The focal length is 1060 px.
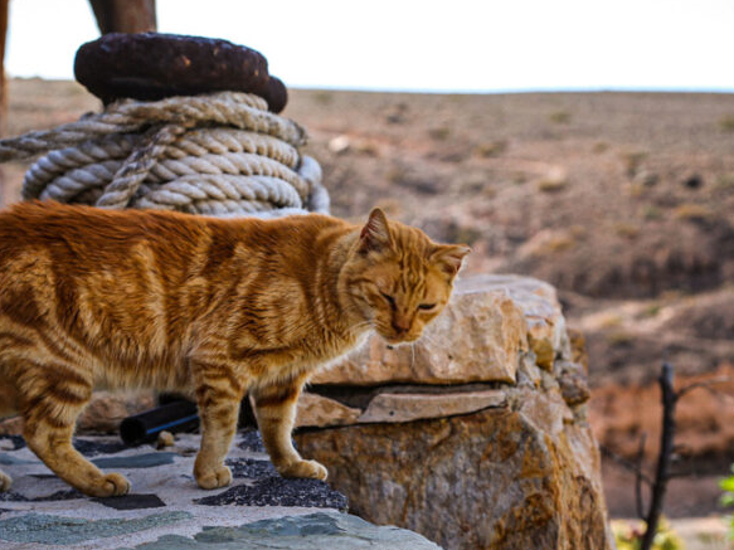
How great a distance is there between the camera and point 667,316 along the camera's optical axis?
1616 cm

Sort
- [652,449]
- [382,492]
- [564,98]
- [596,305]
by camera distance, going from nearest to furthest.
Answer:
[382,492]
[652,449]
[596,305]
[564,98]

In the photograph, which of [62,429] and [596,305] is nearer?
[62,429]

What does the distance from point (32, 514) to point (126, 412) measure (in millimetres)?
1142

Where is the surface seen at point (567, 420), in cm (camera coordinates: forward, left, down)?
(351, -67, 49)

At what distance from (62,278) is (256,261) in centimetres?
46

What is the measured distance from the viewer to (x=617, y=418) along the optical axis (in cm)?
1377

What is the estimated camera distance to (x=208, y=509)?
7.45 ft

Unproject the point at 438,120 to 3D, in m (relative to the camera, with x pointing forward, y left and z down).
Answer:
(27.19, -1.83, -3.94)

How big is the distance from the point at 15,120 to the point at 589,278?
1187 centimetres

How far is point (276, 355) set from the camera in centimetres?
252

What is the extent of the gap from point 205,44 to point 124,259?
1079mm

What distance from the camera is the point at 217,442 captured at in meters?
2.45

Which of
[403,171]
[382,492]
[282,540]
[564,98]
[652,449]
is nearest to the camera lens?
[282,540]

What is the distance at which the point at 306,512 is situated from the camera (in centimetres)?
221

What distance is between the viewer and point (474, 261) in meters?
17.4

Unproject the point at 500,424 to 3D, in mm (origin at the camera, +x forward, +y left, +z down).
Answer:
(3059, -388, 436)

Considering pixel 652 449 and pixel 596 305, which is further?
pixel 596 305

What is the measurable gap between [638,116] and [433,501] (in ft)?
88.1

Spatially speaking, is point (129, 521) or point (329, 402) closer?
point (129, 521)

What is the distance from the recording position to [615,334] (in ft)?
50.3

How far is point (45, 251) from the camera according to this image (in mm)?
2380

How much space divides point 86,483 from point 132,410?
98cm
